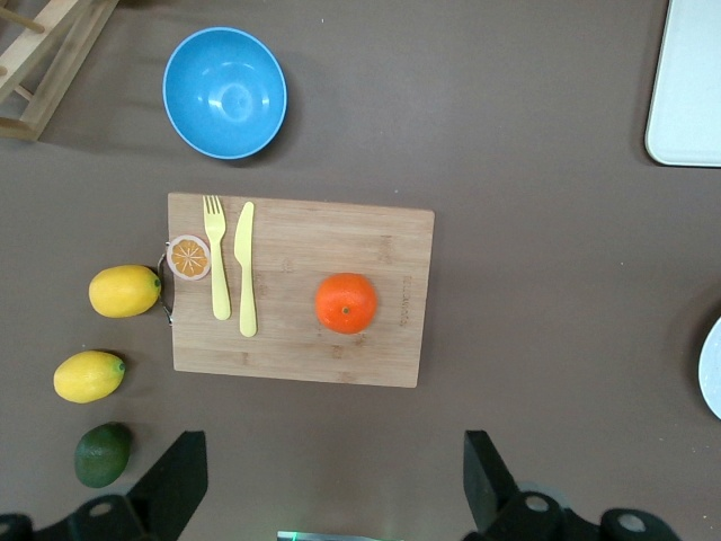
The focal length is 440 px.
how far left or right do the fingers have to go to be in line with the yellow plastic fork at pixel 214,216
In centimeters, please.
left: 17.5 cm
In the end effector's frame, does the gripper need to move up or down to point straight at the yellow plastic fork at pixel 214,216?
up
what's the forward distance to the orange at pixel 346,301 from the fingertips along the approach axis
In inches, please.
13.6 in
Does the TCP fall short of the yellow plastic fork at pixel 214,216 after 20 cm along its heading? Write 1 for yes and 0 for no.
1
